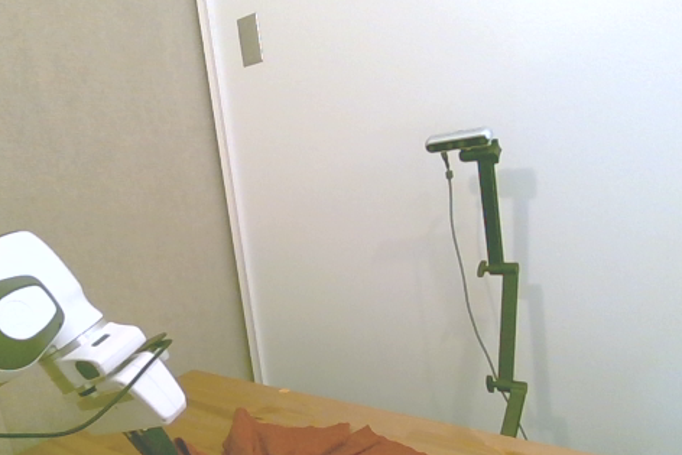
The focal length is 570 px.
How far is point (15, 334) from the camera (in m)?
0.523
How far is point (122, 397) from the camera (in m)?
0.619
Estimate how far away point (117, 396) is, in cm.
62.3
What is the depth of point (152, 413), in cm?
59.1
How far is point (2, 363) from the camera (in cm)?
51.5
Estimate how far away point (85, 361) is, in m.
0.580
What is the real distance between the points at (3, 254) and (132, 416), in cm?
21.3
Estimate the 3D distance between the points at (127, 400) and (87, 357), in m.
0.065
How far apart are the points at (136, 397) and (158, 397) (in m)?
0.027
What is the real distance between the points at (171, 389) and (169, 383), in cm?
0.6
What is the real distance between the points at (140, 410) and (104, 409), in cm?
7.5
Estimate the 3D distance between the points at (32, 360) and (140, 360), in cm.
10.3
